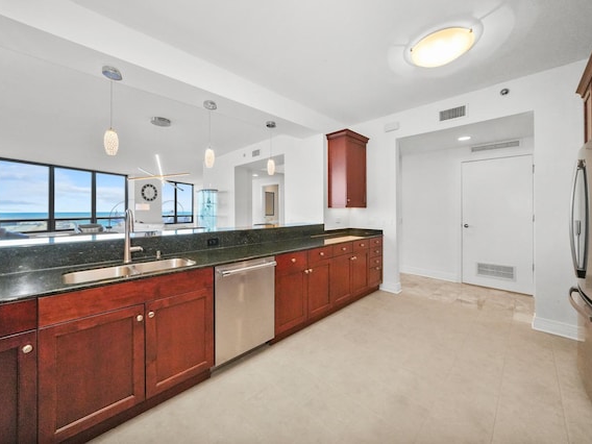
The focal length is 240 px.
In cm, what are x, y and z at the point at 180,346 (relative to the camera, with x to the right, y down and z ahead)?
(-81, 87, 170)

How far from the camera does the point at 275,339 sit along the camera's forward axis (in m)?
2.42

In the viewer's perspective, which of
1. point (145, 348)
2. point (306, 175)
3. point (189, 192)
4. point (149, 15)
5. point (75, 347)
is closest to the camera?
point (75, 347)

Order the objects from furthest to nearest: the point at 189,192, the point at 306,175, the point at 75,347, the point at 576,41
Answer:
the point at 189,192
the point at 306,175
the point at 576,41
the point at 75,347

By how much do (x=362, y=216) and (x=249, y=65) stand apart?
2.88 m

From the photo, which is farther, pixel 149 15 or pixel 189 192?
pixel 189 192

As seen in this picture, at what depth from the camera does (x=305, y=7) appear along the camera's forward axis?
1841 mm

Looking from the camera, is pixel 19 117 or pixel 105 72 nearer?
pixel 105 72

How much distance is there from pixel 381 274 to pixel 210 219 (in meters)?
4.47

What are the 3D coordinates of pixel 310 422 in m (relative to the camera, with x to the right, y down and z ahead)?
(0.09, 1.24, 1.51)

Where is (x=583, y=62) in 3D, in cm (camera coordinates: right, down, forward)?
(289, -161, 248)

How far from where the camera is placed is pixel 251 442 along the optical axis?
138 centimetres

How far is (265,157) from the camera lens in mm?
5189

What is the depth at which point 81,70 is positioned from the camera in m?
2.12

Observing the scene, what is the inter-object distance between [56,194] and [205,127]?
20.5 feet

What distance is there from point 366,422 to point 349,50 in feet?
9.86

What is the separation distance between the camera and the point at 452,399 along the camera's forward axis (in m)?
1.69

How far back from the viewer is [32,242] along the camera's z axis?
1687mm

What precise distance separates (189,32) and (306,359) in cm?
302

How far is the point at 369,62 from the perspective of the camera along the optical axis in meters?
2.53

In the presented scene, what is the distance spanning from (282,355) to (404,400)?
1019mm

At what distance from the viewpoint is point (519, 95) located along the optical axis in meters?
2.83
